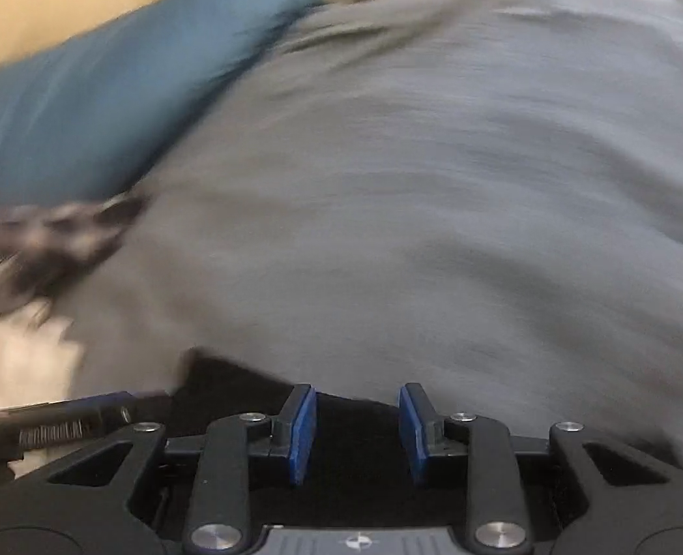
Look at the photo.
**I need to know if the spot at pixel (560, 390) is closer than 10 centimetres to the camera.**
No.

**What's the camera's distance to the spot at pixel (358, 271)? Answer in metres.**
0.285 metres.

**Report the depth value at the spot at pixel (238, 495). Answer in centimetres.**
6.9 centimetres.

